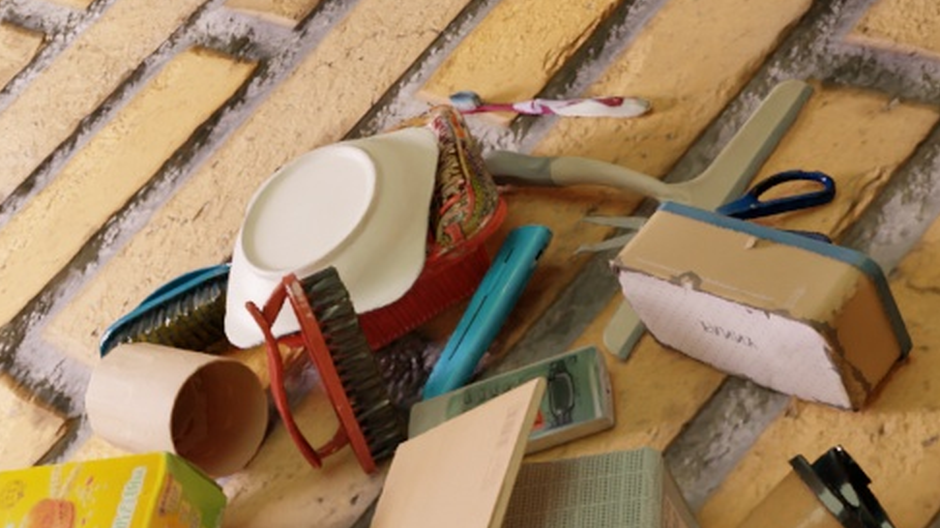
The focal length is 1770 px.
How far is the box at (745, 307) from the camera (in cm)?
103.3
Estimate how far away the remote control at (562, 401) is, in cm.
111.6
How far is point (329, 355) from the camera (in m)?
1.102
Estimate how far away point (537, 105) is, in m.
1.313
